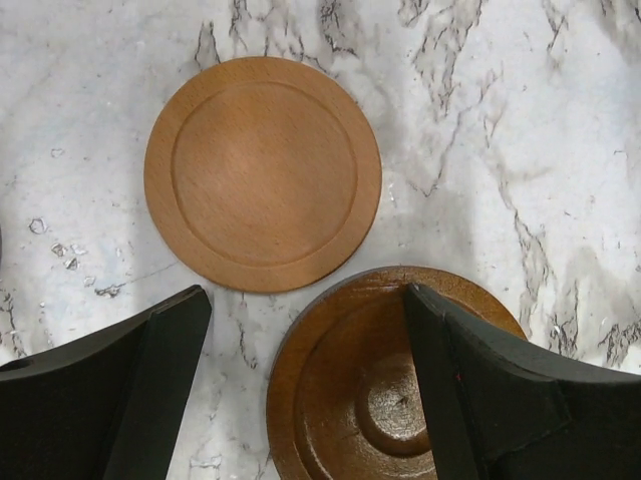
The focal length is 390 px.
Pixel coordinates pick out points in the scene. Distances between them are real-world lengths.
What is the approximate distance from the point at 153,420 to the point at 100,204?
86 mm

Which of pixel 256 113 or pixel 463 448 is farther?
pixel 256 113

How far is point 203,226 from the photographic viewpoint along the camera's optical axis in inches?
5.81

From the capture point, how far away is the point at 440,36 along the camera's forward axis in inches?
6.44

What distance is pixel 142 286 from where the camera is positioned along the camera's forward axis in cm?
15.1

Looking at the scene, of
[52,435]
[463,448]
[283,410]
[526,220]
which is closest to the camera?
[52,435]

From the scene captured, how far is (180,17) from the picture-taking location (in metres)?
0.153

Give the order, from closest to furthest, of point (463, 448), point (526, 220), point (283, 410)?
1. point (463, 448)
2. point (283, 410)
3. point (526, 220)

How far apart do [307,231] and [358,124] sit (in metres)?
0.046

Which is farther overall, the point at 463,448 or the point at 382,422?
the point at 382,422

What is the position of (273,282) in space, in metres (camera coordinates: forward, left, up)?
(0.150, 0.018, -0.016)

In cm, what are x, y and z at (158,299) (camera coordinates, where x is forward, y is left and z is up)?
(15.1, 6.2, -2.3)

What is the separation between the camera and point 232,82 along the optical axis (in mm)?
149

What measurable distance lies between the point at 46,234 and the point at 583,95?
0.228 meters

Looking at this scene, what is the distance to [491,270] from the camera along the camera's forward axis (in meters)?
0.165

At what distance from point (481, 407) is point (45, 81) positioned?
0.180 metres

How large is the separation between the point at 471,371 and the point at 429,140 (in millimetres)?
104

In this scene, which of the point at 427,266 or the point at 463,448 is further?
the point at 427,266

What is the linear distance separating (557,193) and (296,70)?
0.122 m

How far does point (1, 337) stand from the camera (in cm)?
14.6

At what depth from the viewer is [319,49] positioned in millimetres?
159

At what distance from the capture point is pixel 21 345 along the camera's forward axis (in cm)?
14.6

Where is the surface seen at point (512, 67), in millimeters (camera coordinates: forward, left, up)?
(167, -82, 74)
